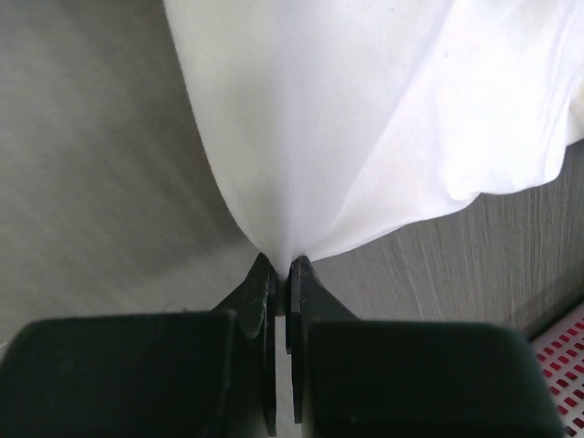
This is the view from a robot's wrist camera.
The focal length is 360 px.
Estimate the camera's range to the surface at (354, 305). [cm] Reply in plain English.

Estimated at 21.8cm.

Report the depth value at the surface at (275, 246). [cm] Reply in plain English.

Its depth is about 14.0cm.

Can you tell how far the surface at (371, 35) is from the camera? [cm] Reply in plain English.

It's about 14.5cm away.

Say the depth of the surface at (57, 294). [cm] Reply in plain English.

Maybe 13.9cm.

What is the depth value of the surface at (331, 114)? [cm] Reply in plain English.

15.3cm or so.

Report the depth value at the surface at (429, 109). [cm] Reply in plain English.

It's roughly 17.4cm from the lens.

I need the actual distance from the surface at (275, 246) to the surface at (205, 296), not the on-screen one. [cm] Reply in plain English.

About 5.2cm apart.

